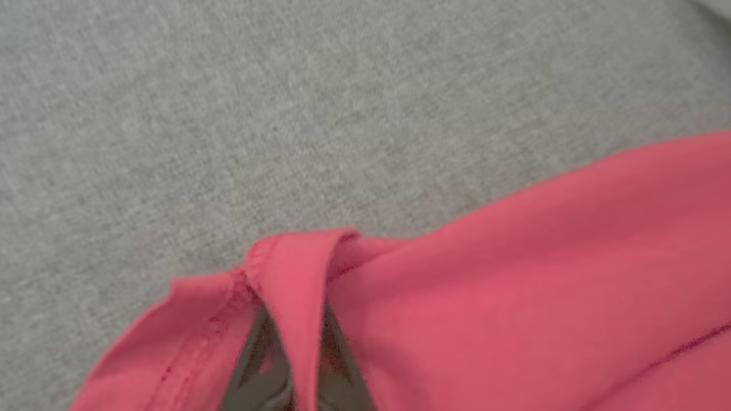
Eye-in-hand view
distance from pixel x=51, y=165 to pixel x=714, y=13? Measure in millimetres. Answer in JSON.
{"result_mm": 206}

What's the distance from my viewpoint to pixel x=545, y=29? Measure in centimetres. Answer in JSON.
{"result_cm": 15.5}

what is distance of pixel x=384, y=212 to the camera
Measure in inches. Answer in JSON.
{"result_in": 4.5}

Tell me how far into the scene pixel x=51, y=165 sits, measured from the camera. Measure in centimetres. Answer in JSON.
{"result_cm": 9.7}

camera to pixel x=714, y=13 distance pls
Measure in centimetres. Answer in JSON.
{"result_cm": 18.5}

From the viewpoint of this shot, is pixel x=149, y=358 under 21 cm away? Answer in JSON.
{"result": true}

